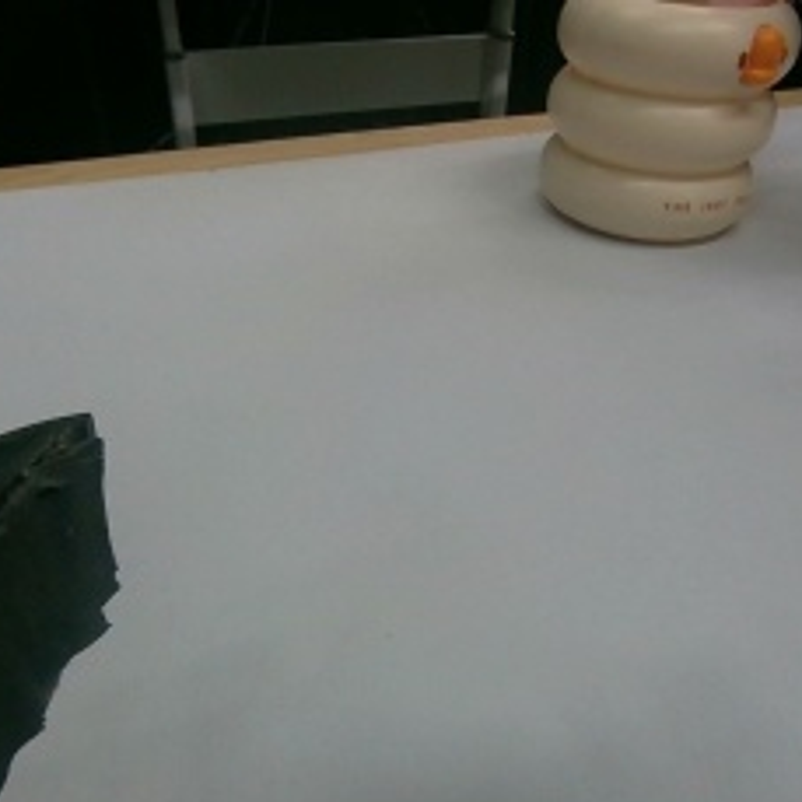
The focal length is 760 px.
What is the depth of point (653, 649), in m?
0.179
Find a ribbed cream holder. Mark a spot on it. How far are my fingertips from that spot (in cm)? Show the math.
Where the fingertips would meet: pixel (474, 471), depth ≈ 11.4 cm
Ribbed cream holder: pixel (660, 96), depth ≈ 31.6 cm
Ahead = object depth - fingertip depth = 31.6 - 11.4 = 20.2 cm
Right of the fingertips ≈ 9.5 cm
Down from the fingertips ≈ -14.3 cm
Distance = sqrt(ahead^2 + right^2 + down^2) = sqrt(20.2^2 + 9.5^2 + (-14.3)^2) = 26.5 cm
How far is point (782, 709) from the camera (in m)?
0.168
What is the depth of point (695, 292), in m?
0.320
